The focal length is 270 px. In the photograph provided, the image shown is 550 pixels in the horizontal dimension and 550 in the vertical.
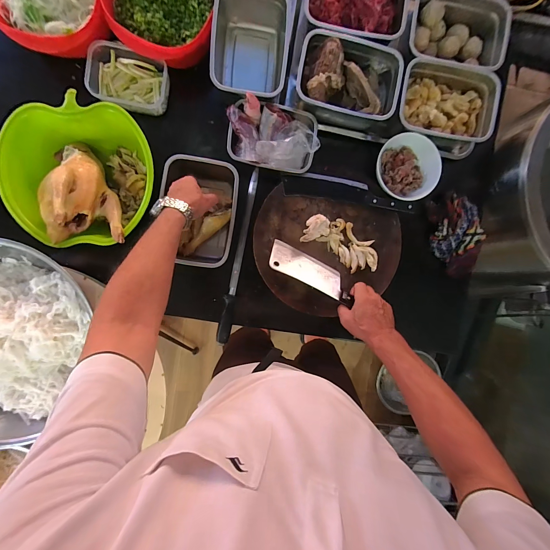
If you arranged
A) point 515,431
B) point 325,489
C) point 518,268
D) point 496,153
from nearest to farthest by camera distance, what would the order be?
point 325,489 < point 496,153 < point 518,268 < point 515,431

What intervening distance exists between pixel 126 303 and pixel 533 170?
0.810m

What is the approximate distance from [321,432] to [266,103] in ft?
1.942

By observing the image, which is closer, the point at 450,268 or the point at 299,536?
the point at 299,536

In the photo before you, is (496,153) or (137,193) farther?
(496,153)

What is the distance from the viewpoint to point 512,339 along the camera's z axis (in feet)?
4.533

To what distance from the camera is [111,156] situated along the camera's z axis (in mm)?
584

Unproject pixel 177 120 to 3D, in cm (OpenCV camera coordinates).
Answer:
(-22.6, -35.8, 63.2)

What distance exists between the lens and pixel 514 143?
61.7cm

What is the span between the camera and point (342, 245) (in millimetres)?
617

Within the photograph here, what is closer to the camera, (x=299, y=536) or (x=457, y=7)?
(x=299, y=536)

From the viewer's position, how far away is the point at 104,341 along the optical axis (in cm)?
30.7

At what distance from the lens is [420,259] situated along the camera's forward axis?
0.690 m

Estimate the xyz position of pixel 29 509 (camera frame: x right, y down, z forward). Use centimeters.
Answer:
(-15.1, 14.4, 16.7)

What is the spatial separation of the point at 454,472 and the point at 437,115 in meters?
0.652

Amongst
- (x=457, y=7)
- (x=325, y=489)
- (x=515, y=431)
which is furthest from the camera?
(x=515, y=431)

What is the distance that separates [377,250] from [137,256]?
49.6cm

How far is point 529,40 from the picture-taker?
121.6cm

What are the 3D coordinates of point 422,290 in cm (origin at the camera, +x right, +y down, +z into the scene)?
(38.7, 4.1, 71.5)

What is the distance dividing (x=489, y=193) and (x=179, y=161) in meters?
0.714

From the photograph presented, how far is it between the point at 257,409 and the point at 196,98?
652 millimetres

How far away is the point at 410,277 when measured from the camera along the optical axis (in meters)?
0.718

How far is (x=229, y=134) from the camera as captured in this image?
22.29 inches
